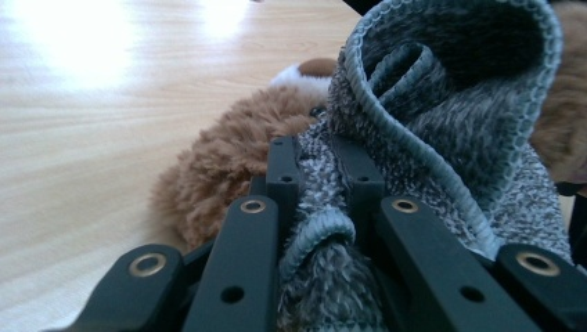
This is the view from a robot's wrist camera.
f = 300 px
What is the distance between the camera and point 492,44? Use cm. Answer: 9.8
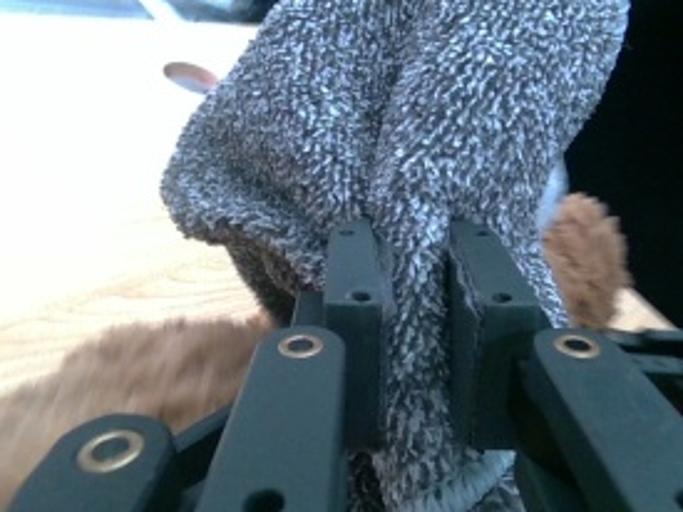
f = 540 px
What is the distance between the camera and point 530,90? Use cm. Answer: 10.6
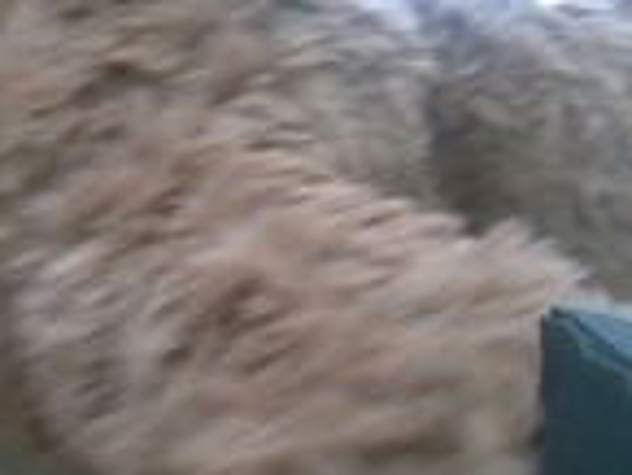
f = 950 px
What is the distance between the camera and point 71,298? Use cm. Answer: 16.6
